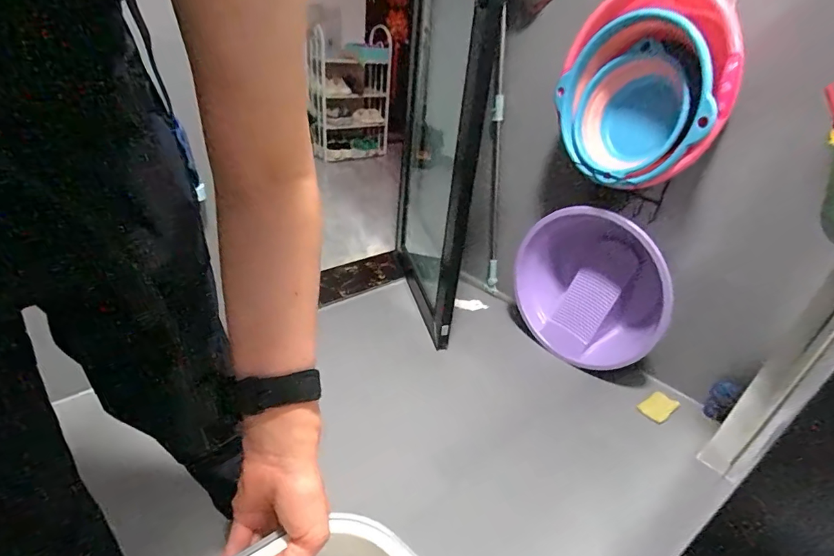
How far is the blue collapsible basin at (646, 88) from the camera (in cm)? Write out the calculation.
Edges: (632, 10), (632, 188)
True size ≈ 41.5 cm
Size in pixels = 188 − 10 = 178 px
Focal length ≈ 450 px
Depth = focal length × true size / size in pixels = 450 × 41.5 / 178 = 104.9 cm
